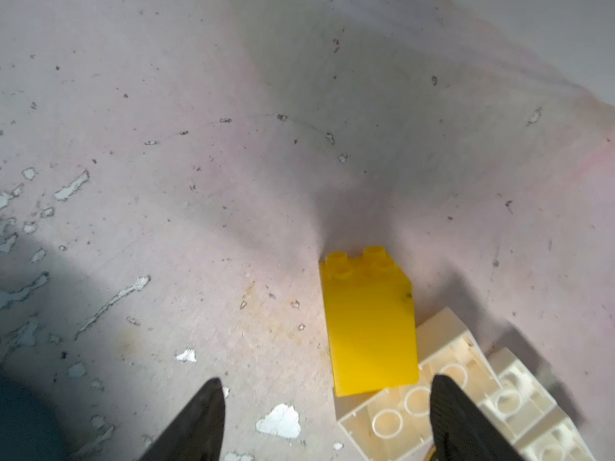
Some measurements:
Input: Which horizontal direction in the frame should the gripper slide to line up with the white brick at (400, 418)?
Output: right
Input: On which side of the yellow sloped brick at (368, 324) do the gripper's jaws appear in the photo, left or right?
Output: left
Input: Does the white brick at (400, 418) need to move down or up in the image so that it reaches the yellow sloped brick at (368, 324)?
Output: up
